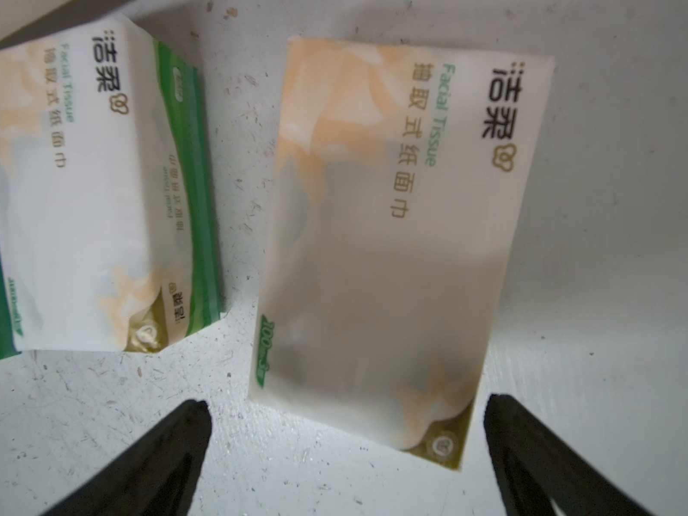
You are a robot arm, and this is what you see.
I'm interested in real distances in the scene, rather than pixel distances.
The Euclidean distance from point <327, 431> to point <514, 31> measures 8.8 inches.
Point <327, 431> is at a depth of 6.9 inches.
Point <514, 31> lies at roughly 5.5 inches from the camera.
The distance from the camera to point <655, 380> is 5.6 inches.
